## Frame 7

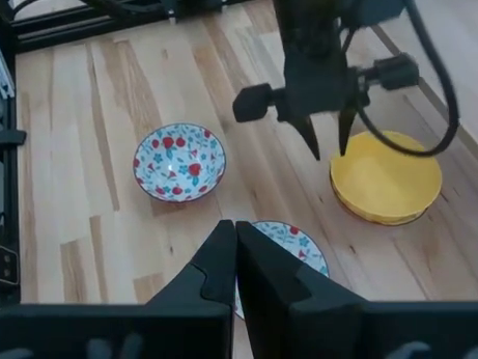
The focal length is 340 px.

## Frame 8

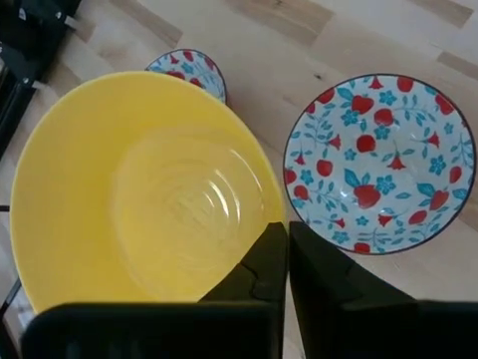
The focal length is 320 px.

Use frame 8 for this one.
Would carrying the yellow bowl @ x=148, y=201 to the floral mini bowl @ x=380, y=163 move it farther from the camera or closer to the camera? farther
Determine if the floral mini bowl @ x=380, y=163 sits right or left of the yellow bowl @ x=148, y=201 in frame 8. right
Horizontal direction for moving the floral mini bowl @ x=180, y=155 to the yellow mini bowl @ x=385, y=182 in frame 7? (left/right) right
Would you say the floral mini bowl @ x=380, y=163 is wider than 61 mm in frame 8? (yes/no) yes
